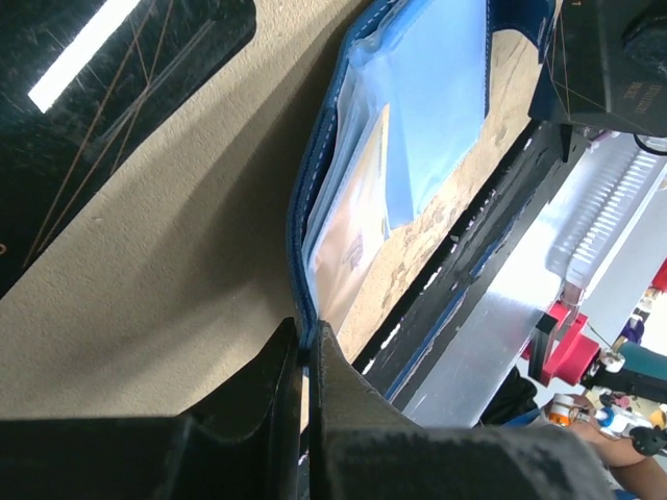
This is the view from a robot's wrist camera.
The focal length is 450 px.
Camera-to-point (39, 191) range?

6.6 centimeters.

Which of point (286, 28) or point (328, 300) is the shorter distance from the camera?

Point (286, 28).

Tell me the distance between point (39, 191) and point (286, 28).

7.9 centimeters.

